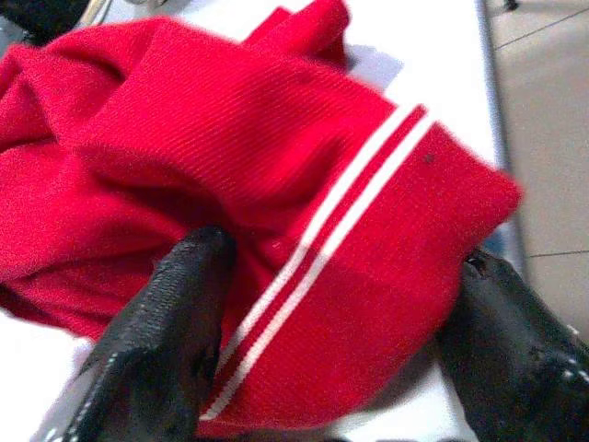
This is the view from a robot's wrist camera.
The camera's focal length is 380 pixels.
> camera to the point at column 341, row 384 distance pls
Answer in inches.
Roughly 3.2 inches.
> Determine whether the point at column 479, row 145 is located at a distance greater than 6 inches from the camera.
no
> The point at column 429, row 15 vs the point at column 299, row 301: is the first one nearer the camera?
no
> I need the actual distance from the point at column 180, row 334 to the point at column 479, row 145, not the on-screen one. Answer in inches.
It's about 3.2 inches.
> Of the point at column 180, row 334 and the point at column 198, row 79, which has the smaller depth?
Should be the point at column 180, row 334.
